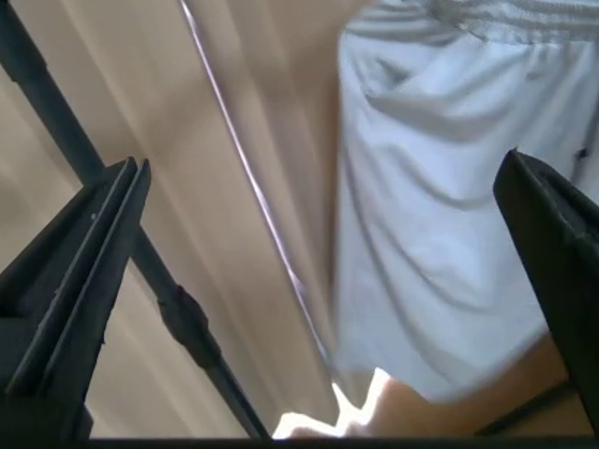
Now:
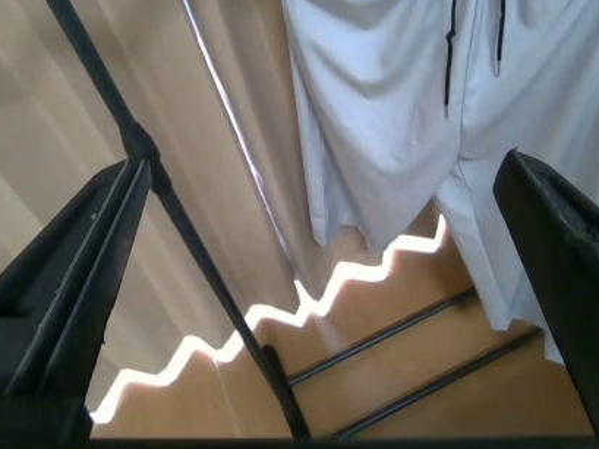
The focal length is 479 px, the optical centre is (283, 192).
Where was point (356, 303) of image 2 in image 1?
[405, 412]
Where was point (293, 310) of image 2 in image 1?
[333, 420]
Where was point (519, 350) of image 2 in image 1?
out of view
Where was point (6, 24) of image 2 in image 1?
[11, 143]
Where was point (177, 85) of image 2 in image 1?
[209, 193]
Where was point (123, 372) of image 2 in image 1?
out of view
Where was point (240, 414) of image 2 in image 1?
out of view
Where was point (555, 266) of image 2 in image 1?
on the gripper
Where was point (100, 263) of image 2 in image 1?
on the gripper
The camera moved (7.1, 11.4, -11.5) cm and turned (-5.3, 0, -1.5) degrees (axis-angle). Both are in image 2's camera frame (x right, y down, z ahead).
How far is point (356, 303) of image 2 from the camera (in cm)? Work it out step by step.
Same point in image 1: (405, 412)
Lens distortion: small
Without the rotation = (405, 412) rotated by (5.3, 0, 1.5) degrees = (395, 363)
Parallax in y = 363 − 303 = 60 px
Pixels from centre = 363 − 192 = 171 px
Depth = (focal length × move down − pixels from centre × move ahead) / parallax = (479 × 11.4 − 171 × (-11.5)) / 60 = (5460.6 − (-1966.5)) / 60 = 7427.1 / 60 = 123.8 cm
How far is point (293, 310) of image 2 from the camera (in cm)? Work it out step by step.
Same point in image 1: (333, 420)
Lens distortion: small
Without the rotation = (333, 420) rotated by (5.3, 0, 1.5) degrees = (326, 369)
Parallax in y = 369 − 310 = 59 px
Pixels from centre = 369 − 192 = 177 px
Depth = (focal length × move down − pixels from centre × move ahead) / parallax = (479 × 11.4 − 177 × (-11.5)) / 59 = (5460.6 − (-2035.5)) / 59 = 7496.1 / 59 = 127.1 cm
